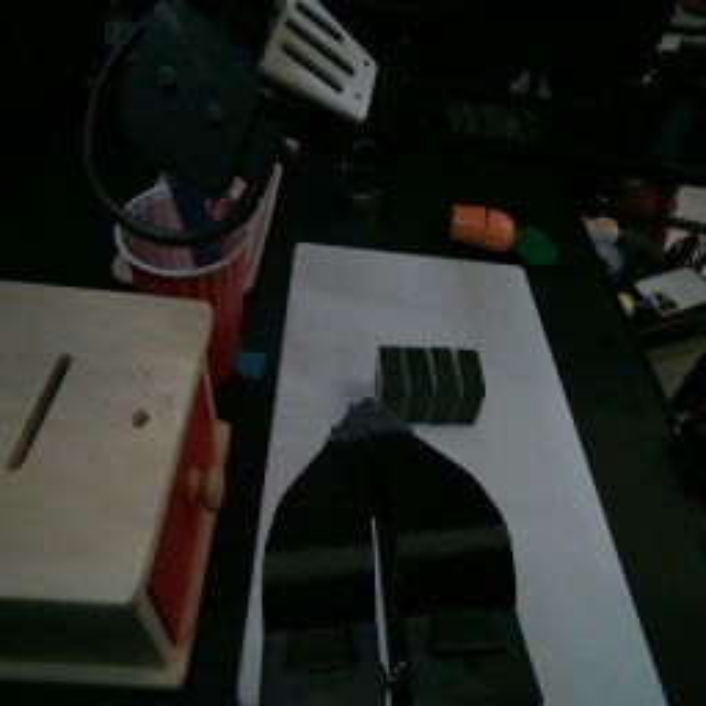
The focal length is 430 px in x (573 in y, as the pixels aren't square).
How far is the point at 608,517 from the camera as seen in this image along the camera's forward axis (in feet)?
1.130

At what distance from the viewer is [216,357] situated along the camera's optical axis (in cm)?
34.6

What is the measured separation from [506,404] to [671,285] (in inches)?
25.10

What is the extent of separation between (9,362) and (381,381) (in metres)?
0.242

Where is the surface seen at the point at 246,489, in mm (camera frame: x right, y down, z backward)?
(-83, 75, -330)

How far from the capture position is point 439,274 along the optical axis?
49.4cm

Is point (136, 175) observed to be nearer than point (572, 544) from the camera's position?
No

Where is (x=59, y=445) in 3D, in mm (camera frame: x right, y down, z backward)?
(-149, 32, -213)

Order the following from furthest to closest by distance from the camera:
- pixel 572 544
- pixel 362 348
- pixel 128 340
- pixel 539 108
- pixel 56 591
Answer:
1. pixel 539 108
2. pixel 362 348
3. pixel 572 544
4. pixel 128 340
5. pixel 56 591

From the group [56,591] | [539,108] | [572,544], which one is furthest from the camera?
[539,108]

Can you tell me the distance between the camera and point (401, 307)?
1.503 feet

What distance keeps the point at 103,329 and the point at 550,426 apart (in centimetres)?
36.4

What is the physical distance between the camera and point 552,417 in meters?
0.395

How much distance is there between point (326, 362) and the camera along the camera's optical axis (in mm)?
406

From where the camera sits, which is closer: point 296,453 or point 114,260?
point 296,453

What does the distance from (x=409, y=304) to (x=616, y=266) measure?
2.009ft

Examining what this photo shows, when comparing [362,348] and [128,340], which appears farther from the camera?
[362,348]

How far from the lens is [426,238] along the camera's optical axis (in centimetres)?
53.4

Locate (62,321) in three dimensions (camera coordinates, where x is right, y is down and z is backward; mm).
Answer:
(-178, -18, -257)

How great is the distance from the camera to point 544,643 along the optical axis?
0.937 feet

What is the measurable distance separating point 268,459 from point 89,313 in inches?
5.95

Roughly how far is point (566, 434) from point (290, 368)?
25.8cm

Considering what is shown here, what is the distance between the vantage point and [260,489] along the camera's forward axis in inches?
13.05
